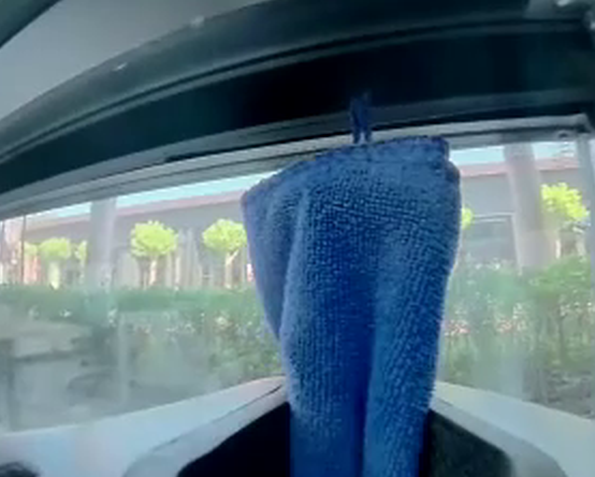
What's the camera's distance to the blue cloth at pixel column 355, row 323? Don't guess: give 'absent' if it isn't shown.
Looks like 0.076m.
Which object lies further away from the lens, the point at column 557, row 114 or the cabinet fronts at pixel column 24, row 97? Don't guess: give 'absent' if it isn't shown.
absent
